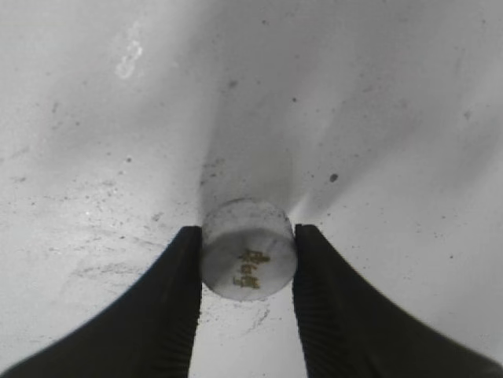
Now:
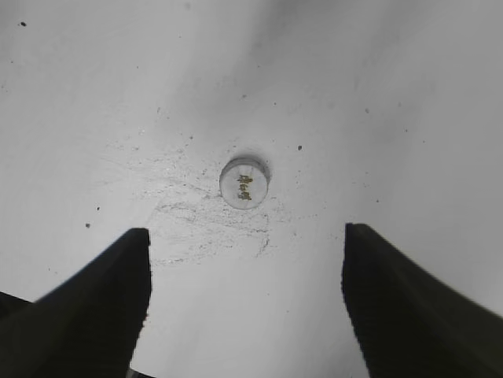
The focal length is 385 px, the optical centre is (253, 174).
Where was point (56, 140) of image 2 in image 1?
out of view
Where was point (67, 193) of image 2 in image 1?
out of view
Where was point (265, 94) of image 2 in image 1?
[275, 81]
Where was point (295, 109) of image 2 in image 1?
[334, 111]
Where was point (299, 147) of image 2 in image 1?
[333, 177]
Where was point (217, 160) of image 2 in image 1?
[180, 198]
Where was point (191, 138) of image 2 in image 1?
[128, 160]
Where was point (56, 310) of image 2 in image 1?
on the gripper
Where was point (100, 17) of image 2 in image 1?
out of view
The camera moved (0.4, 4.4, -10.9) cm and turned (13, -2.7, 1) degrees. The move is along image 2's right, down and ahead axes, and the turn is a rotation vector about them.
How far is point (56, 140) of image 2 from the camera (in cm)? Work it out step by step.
Same point in image 1: out of view, so can't triangulate
Depth by eye ≈ 22.2 cm
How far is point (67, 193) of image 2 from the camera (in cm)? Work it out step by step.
Same point in image 1: out of view, so can't triangulate
Depth by eye ≈ 23.1 cm
